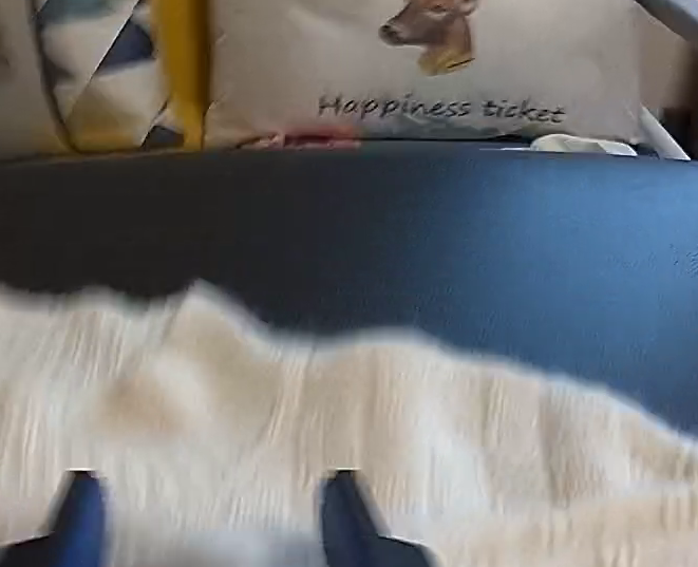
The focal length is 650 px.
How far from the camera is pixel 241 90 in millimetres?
685

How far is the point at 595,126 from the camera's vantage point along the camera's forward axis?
705 mm

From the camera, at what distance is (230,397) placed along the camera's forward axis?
20.1 centimetres

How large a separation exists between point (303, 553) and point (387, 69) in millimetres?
591

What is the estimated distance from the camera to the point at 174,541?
150 millimetres

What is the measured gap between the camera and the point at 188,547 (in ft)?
0.485

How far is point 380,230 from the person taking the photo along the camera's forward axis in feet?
0.958

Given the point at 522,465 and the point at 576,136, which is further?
the point at 576,136

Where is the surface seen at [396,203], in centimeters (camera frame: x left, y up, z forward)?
(-2.3, 3.8, 30.7)

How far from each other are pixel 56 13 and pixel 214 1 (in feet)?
0.578

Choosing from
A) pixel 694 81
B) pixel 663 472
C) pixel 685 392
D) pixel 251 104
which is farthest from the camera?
pixel 694 81

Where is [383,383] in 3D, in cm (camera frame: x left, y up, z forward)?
(-1.1, -3.0, 19.8)

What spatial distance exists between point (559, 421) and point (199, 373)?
0.383ft

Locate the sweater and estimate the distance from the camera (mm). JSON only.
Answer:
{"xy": [641, 549], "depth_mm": 153}

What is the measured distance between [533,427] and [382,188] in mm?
156

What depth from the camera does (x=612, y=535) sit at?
6.15 inches

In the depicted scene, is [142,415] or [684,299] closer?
[142,415]

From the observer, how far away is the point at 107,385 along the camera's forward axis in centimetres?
20.4
